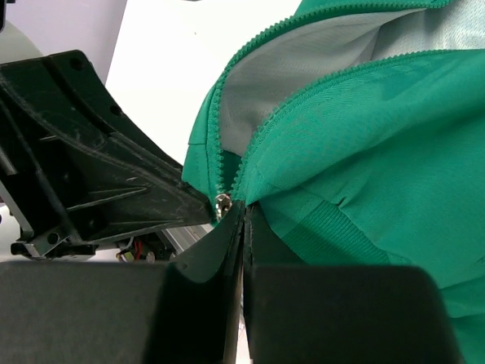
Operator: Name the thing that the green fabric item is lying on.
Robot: A white surface
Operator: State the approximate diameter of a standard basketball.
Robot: A standard basketball is about 24 centimetres across.
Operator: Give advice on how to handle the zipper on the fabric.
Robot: Hold the fabric steady and pull the slider gently along the teeth so the cloth doesn't snag.
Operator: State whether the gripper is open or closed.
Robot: The gripper looks closed, with its fingertips together at the zipper.
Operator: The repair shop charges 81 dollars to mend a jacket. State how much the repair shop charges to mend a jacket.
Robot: 81 dollars
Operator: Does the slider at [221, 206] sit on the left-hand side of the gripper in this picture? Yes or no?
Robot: Yes.
